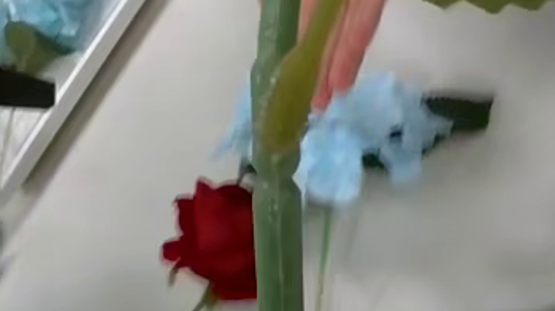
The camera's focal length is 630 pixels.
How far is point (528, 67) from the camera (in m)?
0.428
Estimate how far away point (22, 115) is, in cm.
81.4
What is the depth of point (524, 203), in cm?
38.9
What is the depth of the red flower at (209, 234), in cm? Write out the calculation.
Real size ≈ 7.6 cm
Endpoints: (209, 184), (209, 286)
Size in pixels = 286 - 184 = 102 px
Depth = focal length · real size / size in pixels = 630 · 7.6 / 102 = 46.9 cm
